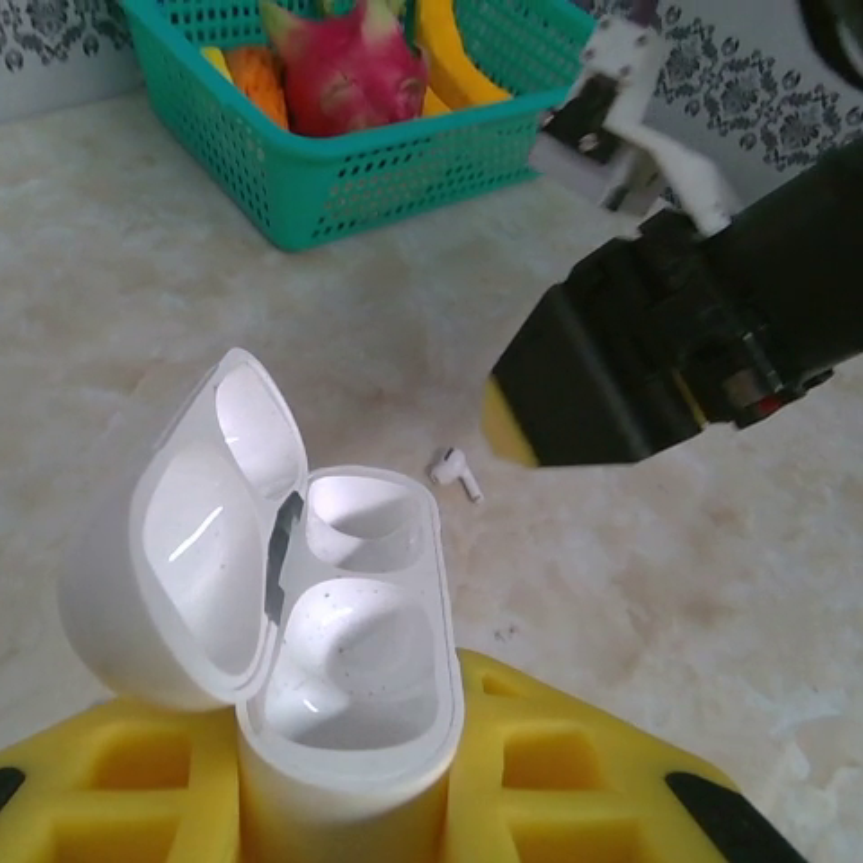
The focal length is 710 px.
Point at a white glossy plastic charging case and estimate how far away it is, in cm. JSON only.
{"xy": [254, 583], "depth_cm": 7.3}
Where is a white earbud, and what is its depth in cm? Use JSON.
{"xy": [450, 466], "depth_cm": 38.4}
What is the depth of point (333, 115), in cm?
48.7
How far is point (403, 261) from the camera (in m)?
0.501
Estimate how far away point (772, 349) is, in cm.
20.7
